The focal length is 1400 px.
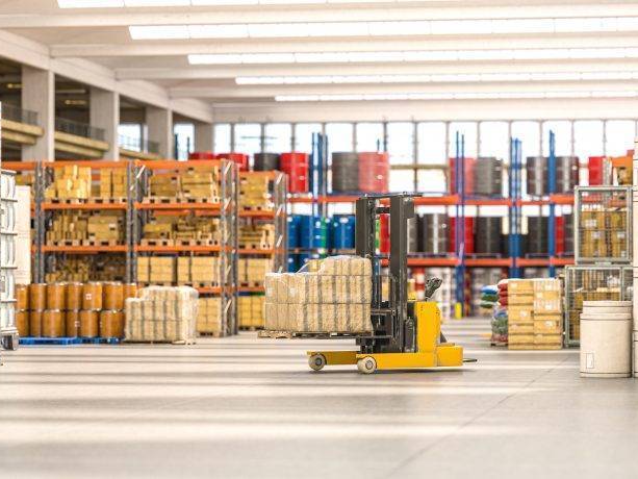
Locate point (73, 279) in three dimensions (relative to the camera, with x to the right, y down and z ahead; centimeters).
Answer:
(-475, 78, 2711)

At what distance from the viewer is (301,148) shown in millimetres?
46390

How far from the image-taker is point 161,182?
26.5 m

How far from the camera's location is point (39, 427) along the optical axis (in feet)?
32.6

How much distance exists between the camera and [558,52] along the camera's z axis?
33.9m

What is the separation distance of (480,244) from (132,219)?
12580mm

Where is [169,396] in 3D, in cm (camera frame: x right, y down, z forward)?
(-136, 142, 1273)

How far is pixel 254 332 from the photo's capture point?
2842 centimetres

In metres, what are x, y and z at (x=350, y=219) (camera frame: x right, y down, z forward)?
(0.76, -0.50, 34.15)

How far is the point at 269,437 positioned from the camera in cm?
915

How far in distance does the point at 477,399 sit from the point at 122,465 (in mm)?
5069

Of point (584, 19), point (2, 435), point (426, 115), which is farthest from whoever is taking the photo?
point (426, 115)

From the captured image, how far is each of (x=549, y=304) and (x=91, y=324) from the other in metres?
8.05

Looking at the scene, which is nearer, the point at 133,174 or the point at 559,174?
the point at 133,174

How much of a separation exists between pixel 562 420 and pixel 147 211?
1805cm

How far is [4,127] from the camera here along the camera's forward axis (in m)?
31.1

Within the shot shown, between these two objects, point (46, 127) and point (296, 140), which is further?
point (296, 140)

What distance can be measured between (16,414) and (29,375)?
4.86 metres

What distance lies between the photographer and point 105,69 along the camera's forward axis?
37565mm

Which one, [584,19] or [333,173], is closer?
[584,19]

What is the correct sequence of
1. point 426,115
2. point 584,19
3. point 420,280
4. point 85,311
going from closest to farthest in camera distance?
point 85,311, point 584,19, point 420,280, point 426,115

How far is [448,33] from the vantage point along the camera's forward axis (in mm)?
30896

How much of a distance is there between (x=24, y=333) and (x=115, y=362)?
262 inches
